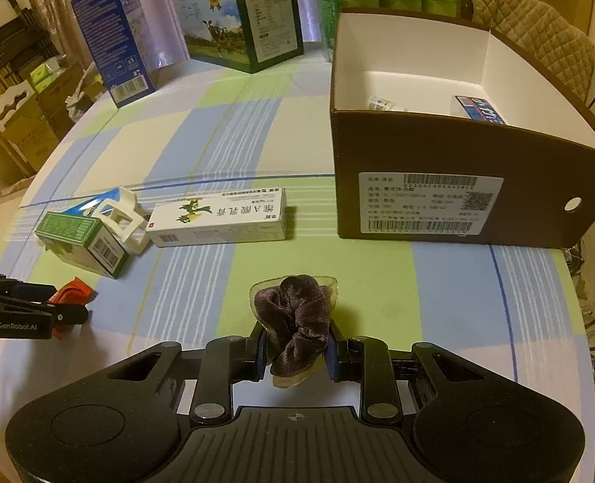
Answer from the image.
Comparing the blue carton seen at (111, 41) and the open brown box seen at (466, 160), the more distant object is the blue carton.
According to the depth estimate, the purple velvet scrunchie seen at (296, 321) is 121 millimeters from the camera.
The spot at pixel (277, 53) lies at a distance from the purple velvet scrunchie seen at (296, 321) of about 519 millimeters.
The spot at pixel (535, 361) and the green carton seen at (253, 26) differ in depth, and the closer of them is the spot at pixel (535, 361).
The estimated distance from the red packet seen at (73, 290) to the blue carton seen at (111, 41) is 472 millimeters.
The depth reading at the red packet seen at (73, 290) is 226 millimeters.
